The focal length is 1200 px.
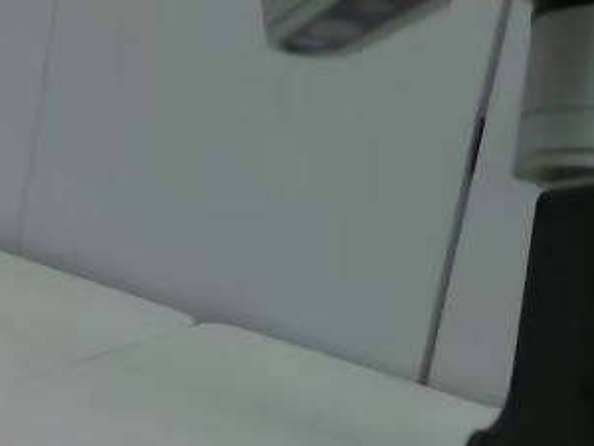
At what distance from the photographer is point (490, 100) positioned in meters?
0.856

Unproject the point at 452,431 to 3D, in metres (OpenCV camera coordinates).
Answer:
(0.100, 0.135, 0.800)

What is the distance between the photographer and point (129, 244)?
3.205 ft

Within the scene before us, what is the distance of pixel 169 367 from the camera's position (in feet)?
2.625

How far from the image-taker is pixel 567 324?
0.359m

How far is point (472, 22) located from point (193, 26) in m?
0.219

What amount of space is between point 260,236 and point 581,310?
58.9 cm

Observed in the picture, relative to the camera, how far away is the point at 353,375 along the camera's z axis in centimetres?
87.5

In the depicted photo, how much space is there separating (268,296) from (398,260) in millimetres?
109

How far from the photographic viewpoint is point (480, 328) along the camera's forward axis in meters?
0.877

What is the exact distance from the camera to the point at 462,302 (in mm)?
879

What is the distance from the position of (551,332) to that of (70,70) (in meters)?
0.690

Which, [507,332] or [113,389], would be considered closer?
[113,389]

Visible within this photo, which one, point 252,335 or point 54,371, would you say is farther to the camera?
point 252,335

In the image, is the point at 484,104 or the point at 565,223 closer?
the point at 565,223

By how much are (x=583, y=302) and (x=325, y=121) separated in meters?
0.564

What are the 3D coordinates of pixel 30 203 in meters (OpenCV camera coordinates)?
(-0.225, -0.017, 1.007)

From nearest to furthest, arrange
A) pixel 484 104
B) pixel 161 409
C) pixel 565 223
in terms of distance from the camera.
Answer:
pixel 565 223 < pixel 161 409 < pixel 484 104

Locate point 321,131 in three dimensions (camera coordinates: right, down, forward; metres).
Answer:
(0.019, -0.069, 0.908)

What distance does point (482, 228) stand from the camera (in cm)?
86.9

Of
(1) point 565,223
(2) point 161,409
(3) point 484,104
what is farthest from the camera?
(3) point 484,104

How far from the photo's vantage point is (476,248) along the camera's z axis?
871 mm

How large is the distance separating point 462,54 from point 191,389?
30.6 centimetres
